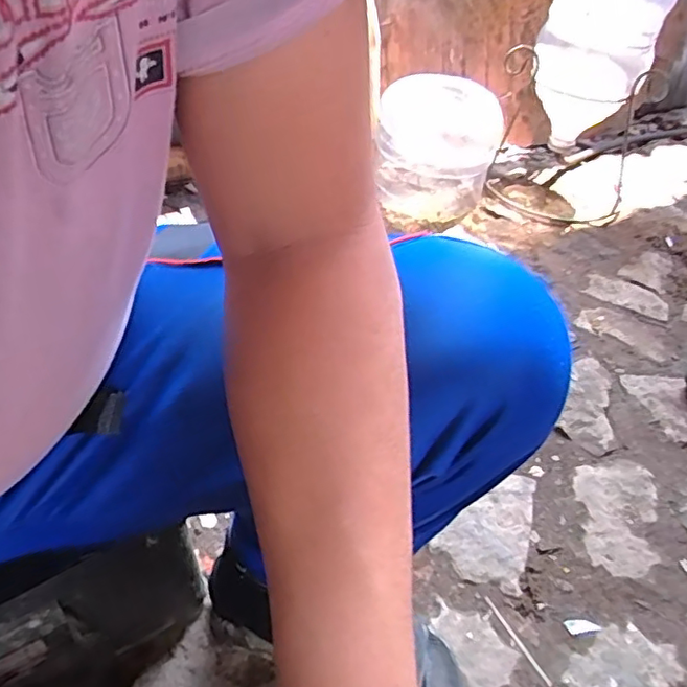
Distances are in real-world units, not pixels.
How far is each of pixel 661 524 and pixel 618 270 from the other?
22.38 inches

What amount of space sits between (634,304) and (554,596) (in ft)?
2.156

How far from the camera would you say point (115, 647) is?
0.691 m

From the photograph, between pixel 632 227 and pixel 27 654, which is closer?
pixel 27 654

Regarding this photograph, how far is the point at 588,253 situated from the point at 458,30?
63.3 centimetres

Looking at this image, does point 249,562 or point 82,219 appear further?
point 249,562

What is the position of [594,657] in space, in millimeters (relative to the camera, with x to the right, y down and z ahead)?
(291, 362, 738)

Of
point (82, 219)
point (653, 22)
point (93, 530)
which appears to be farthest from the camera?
point (653, 22)

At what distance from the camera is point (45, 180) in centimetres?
21.7

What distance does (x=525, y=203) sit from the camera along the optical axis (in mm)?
1440

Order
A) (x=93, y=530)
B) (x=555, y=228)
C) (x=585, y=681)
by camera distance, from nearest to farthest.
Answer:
1. (x=93, y=530)
2. (x=585, y=681)
3. (x=555, y=228)

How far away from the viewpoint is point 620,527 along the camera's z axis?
2.819 ft

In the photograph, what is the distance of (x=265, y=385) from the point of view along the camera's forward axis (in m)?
0.288

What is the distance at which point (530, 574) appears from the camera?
81.0 cm

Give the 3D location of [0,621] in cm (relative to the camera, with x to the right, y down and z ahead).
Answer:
(-26.8, 21.7, 51.7)

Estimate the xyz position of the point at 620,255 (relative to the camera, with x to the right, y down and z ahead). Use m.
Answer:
(0.584, -0.185, 1.288)

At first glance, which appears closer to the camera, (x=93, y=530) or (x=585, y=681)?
(x=93, y=530)

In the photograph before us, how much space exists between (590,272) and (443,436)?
1.056 meters

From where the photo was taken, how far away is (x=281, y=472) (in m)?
0.281

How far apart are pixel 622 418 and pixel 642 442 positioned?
0.159 feet

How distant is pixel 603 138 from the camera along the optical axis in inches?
68.01

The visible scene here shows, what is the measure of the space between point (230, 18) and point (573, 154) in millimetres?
1629

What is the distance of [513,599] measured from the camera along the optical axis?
786 millimetres
